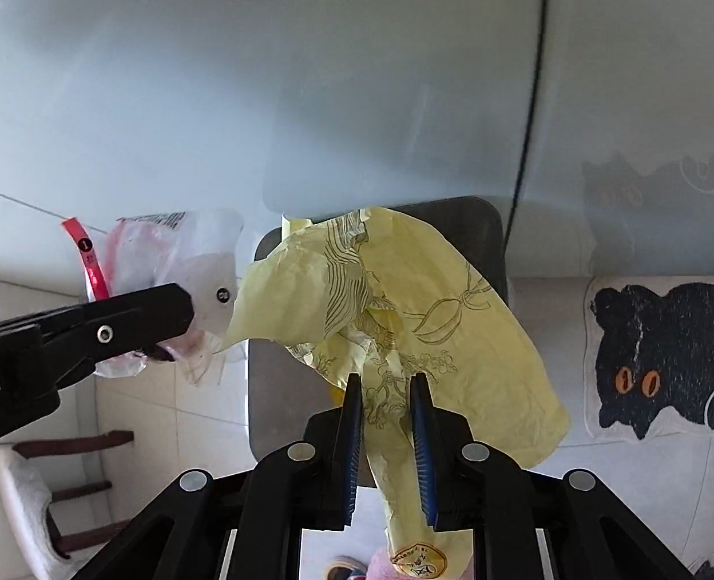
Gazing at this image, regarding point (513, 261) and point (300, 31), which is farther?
point (513, 261)

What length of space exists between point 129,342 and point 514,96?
0.17 meters

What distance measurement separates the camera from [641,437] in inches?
16.41

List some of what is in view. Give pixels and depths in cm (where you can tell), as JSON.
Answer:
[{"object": "crumpled yellow paper wrapper", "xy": [411, 290]}, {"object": "bin", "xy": [491, 222], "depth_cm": 21.1}, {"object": "black cat-shaped mat", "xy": [685, 359]}, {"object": "wooden chair", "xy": [67, 496]}]

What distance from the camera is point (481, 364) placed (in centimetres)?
12.8

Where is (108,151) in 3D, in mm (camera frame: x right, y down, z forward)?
(-146, -81, 157)

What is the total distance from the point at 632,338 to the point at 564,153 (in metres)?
0.49

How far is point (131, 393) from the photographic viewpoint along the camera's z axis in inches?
32.38

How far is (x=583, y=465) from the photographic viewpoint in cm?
44.8

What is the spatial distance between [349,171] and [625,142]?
0.16 m

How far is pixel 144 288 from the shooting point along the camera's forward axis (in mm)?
105

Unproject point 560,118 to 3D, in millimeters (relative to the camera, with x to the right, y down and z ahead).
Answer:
(92, -80, 128)

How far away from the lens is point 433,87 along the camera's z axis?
0.12 metres

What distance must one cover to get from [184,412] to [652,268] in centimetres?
98.5

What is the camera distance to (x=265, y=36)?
3.80 inches

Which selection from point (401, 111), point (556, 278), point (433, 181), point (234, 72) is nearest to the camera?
point (234, 72)

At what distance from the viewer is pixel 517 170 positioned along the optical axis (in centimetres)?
18.1

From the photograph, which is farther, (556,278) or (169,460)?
(169,460)
